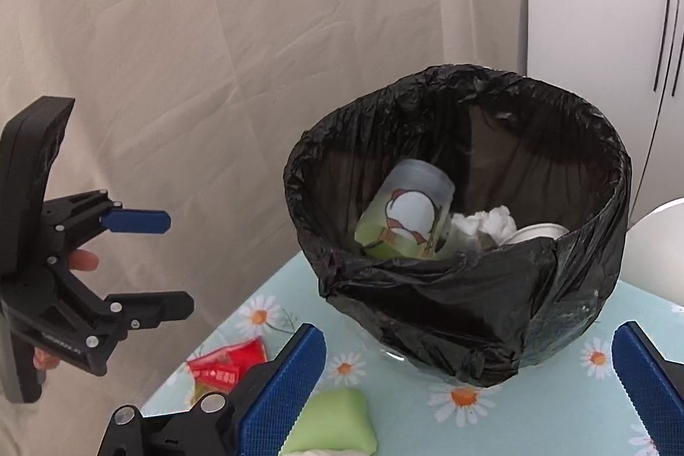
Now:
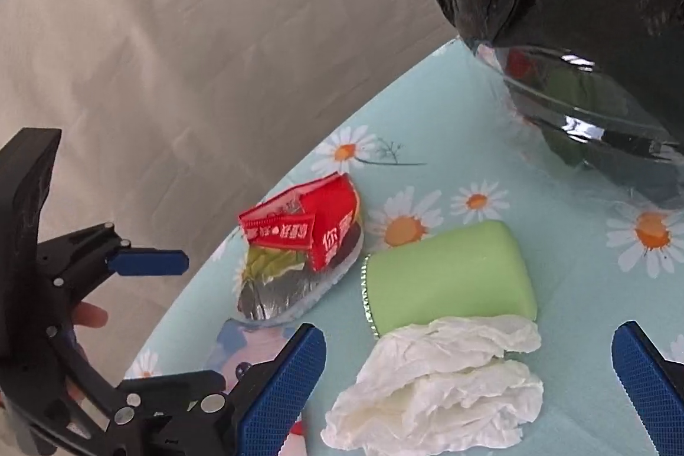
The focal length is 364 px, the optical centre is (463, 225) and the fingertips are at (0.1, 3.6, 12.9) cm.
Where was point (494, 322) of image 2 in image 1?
[339, 455]
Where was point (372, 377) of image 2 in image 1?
out of view
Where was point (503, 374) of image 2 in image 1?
out of view
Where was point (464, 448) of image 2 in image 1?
out of view
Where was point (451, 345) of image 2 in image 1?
out of view
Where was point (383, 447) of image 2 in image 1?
out of view
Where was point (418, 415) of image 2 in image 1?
out of view
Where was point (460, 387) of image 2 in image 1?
out of view
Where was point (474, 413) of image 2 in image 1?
out of view
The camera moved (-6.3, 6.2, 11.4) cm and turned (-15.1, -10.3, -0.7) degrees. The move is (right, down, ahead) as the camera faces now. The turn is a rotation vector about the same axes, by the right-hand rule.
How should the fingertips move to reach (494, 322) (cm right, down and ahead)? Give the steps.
Same point in image 1: (339, 455)
Lens distortion: too large to triangulate
Estimated depth: about 15.2 cm
Right of the camera = (x - centre x) * depth / focal length = (494 - 463) * 15.2 / 364 = 1.3 cm
Down from the camera = (y - centre y) * depth / focal length = (322 - 225) * 15.2 / 364 = 4.1 cm
From the fingertips = (right, down, depth) - fingertips = (1.3, 4.1, 15.2) - (0.1, 3.6, 12.9) = (1.2, 0.5, 2.3) cm
Is that point where the fingertips would close? no
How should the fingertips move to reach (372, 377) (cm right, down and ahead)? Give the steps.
Same point in image 1: out of view, so can't triangulate
Estimated depth: about 15.2 cm
Right of the camera: about -4.2 cm
Down from the camera: about 6.9 cm
From the fingertips = (right, down, depth) - fingertips = (-4.2, 6.9, 15.2) - (0.1, 3.6, 12.9) = (-4.3, 3.3, 2.3) cm
Is that point where the fingertips would close? no
